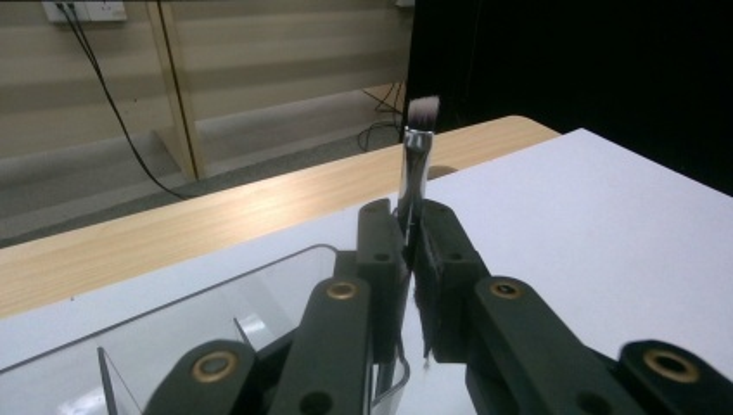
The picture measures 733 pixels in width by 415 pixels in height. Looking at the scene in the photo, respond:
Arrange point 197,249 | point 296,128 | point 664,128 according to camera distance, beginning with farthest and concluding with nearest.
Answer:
point 296,128
point 664,128
point 197,249

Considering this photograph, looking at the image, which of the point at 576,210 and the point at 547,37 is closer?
the point at 576,210

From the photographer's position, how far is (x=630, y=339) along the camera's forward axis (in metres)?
0.26

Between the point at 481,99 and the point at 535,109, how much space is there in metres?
0.24

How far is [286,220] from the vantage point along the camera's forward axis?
34.8 centimetres

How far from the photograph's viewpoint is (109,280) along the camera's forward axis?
276 mm

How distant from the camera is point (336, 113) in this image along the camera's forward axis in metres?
1.88

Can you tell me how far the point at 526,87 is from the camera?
1.18 m

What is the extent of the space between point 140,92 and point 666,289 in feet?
4.37

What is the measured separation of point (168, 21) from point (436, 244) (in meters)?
1.30

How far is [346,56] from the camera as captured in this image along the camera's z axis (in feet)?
5.13

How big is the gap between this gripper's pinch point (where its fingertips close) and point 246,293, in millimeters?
67

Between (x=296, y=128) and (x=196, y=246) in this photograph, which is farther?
(x=296, y=128)

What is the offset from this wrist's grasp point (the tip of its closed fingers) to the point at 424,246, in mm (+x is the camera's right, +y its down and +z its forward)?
(4, 2, -26)

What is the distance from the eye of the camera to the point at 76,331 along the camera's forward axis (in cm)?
21.8

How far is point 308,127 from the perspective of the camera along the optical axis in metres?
1.77

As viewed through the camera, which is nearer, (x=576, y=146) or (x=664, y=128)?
(x=576, y=146)

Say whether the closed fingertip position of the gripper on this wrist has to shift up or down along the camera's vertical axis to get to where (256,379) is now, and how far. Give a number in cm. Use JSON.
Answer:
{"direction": "down", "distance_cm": 1.9}

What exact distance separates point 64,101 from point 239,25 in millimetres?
556

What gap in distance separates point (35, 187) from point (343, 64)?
1.17 m

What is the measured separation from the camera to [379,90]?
1.97 m

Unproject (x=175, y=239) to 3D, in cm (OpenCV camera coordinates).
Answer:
(-16.1, 2.7, 31.4)

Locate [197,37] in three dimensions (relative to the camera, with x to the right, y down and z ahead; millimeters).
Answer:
(-534, -538, 1176)

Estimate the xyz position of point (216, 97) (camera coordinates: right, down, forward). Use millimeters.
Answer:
(-531, -388, 1320)

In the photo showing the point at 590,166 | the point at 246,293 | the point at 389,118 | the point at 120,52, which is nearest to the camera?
the point at 246,293

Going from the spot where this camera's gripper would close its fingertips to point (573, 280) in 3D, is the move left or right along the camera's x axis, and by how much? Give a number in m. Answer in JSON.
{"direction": "right", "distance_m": 0.152}

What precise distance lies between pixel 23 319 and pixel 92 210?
4.202ft
